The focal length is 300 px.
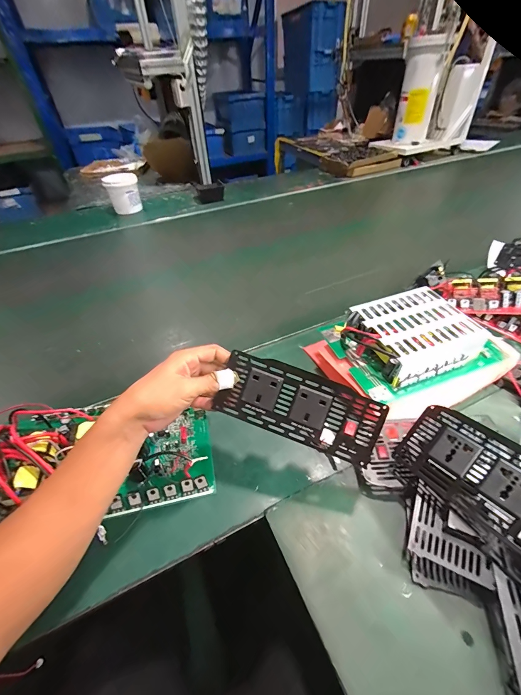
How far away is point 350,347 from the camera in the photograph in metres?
0.517

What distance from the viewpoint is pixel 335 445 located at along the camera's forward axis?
1.140 ft

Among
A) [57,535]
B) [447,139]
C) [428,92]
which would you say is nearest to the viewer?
[57,535]

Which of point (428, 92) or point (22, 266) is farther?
point (428, 92)

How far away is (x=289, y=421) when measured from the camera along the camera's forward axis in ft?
1.152

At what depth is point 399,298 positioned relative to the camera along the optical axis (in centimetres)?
52.4

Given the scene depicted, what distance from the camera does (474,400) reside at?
49.9 centimetres

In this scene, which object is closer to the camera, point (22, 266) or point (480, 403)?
point (480, 403)

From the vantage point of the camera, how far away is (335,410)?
0.345 metres

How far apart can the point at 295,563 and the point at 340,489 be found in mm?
106

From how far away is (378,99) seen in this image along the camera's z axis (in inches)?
74.45

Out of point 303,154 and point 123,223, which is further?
point 303,154

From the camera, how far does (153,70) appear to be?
110.4 cm

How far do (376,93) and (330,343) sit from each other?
2.180m

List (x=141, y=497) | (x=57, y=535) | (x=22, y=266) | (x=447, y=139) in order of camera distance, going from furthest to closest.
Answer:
(x=447, y=139)
(x=22, y=266)
(x=141, y=497)
(x=57, y=535)

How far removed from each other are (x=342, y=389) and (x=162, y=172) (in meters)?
1.708

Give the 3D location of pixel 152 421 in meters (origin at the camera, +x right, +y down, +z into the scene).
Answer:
(-0.117, 0.080, 0.325)

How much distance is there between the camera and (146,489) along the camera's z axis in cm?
40.1

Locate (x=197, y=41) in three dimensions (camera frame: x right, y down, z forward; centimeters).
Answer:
(-24.8, -121.4, 119.2)

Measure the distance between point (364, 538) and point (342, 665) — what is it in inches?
4.61

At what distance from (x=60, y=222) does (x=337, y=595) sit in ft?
4.714

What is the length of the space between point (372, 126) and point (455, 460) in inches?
79.39

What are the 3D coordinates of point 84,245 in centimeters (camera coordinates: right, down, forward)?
(-63.0, -36.8, 107.8)
